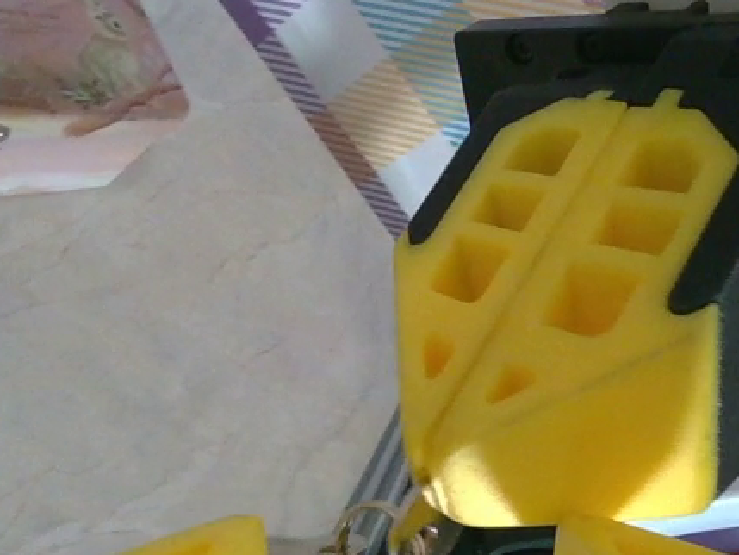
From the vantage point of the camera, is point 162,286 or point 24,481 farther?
point 162,286

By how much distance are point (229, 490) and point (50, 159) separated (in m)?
0.21

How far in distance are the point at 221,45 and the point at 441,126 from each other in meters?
0.23

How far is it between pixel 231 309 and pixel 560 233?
40.2 cm

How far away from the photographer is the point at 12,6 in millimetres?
335

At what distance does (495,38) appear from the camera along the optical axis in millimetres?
136

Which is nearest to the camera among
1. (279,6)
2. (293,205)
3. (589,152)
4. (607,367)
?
(607,367)

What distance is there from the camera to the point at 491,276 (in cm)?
10.0

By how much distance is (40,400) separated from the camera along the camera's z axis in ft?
1.15

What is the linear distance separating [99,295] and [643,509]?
1.211ft

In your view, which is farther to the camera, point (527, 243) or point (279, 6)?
point (279, 6)

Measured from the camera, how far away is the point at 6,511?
0.32 metres

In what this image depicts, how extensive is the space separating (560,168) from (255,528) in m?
0.07

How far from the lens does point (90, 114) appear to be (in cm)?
34.2

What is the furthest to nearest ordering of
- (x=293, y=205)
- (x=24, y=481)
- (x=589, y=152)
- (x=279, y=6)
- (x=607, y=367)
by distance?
(x=279, y=6) > (x=293, y=205) > (x=24, y=481) > (x=589, y=152) > (x=607, y=367)

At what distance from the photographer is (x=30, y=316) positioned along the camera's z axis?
0.36 meters

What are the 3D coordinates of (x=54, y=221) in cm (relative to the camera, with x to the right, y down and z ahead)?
(-18.2, -3.2, 40.1)

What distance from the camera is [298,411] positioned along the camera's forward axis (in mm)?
480

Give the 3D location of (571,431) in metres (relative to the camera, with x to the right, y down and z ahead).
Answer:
(0.024, 0.019, 0.080)

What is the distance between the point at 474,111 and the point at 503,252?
6.1 centimetres

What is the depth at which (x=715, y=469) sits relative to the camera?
8.8 cm

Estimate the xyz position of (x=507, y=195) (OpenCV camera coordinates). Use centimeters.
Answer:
(2.1, -1.3, 10.3)
